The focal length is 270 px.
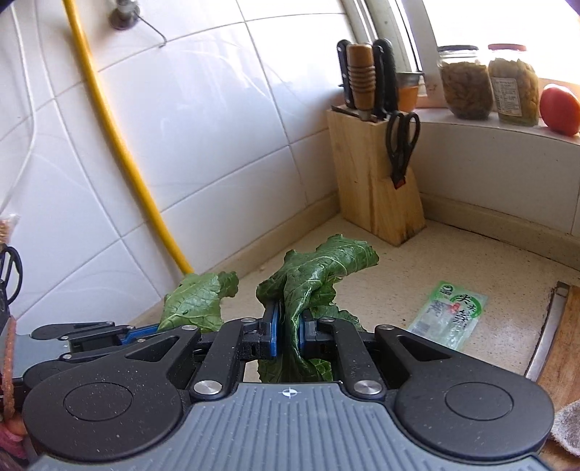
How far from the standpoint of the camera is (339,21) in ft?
1.383

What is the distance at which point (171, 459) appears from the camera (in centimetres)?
3.2

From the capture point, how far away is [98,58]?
0.238 meters

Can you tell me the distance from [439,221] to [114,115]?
1.773 ft

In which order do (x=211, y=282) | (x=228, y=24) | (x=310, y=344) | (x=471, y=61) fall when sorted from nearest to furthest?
1. (x=310, y=344)
2. (x=211, y=282)
3. (x=471, y=61)
4. (x=228, y=24)

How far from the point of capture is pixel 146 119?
32.1cm

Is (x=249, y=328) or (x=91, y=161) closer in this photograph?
(x=249, y=328)

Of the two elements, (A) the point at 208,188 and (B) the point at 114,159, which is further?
(A) the point at 208,188

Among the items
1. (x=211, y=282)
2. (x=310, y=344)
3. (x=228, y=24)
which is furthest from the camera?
(x=228, y=24)

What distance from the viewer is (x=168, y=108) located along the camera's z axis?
332mm

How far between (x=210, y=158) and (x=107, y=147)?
0.166 metres

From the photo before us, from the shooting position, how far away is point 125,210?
346mm

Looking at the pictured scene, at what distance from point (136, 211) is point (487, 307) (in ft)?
1.612

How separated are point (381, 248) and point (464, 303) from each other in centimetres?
17.0

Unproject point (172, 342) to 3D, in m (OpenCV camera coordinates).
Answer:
(-0.041, 0.033, 0.082)

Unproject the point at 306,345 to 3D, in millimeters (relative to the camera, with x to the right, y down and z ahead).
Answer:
(6, 38, 99)

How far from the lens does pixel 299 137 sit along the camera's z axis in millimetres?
466

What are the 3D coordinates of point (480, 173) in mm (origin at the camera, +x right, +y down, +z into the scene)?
(274, -108, 309)

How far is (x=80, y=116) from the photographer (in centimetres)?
26.0

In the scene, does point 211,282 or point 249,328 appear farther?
point 211,282

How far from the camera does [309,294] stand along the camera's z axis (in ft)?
0.395

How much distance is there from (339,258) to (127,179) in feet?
1.129

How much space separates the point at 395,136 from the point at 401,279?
0.635ft
